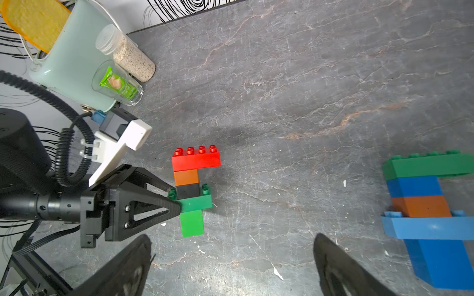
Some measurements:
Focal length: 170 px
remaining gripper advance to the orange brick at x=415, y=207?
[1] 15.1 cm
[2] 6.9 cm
2
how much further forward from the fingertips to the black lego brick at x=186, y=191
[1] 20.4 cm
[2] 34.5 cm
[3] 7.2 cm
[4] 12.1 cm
4
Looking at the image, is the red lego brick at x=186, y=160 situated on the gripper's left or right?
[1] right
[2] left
2
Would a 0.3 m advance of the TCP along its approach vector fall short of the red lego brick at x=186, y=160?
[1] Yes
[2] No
2
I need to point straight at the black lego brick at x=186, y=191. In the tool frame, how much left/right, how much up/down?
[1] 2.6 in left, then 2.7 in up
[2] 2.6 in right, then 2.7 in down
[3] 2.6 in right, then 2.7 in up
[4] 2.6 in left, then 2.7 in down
4
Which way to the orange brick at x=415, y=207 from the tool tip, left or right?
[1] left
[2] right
2
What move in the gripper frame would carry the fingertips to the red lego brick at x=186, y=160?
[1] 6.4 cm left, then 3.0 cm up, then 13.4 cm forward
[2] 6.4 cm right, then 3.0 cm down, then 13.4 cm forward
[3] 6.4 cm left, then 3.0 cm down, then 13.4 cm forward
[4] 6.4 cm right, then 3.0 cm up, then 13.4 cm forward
3
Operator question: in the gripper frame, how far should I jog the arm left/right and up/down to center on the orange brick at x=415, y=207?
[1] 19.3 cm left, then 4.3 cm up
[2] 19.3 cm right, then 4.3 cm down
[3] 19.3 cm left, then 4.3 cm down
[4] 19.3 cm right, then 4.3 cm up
2
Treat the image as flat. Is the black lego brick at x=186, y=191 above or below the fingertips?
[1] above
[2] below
1
